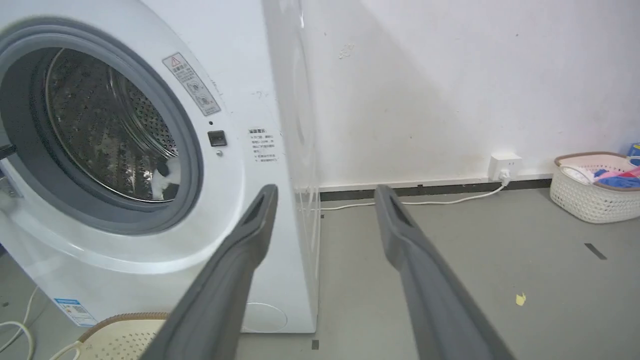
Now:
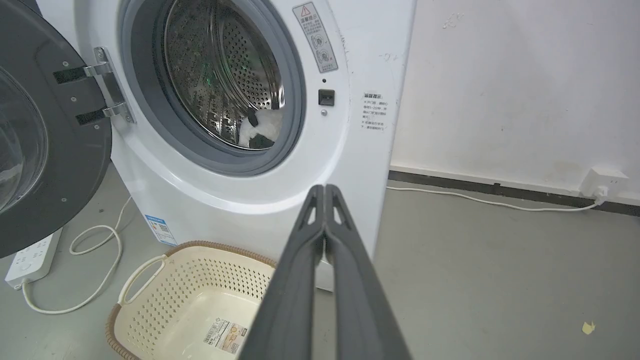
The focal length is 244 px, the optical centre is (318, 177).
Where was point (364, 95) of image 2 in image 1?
[249, 131]
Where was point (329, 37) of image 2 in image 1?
[204, 82]
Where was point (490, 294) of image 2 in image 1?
hidden
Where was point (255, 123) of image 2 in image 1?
[165, 172]
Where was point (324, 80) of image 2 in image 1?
[210, 122]
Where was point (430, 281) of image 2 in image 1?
[377, 292]
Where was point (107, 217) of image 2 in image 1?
[13, 311]
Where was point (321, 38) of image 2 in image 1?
[197, 84]
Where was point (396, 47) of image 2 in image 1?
[265, 84]
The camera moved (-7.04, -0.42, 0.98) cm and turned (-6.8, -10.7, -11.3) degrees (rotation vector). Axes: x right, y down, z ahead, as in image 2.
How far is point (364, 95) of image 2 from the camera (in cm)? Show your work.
In image 1: (249, 131)
Lens distortion: small
With the camera's turn undone = (249, 131) rotated by (6.8, 10.7, 11.3) degrees = (308, 94)
Shift in x = 308 − 364 = -56 px
Pixels from centre = 308 − 318 = -10 px
Depth = (focal length × move right − pixels from centre × move ahead) / shift = (244 × (-7.04) − (-10) × 0.98) / (-56) = (-1717.76 − (-9.8)) / (-56) = -1707.96 / (-56) = 30.5 cm
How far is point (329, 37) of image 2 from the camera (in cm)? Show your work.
In image 1: (204, 82)
Lens distortion: small
With the camera's turn undone = (204, 82) rotated by (6.8, 10.7, 11.3) degrees = (273, 38)
Shift in x = 273 − 329 = -56 px
Pixels from centre = 273 − 318 = -45 px
Depth = (focal length × move right − pixels from centre × move ahead) / shift = (244 × (-7.04) − (-45) × 0.98) / (-56) = (-1717.76 − (-44.1)) / (-56) = -1673.66 / (-56) = 29.9 cm
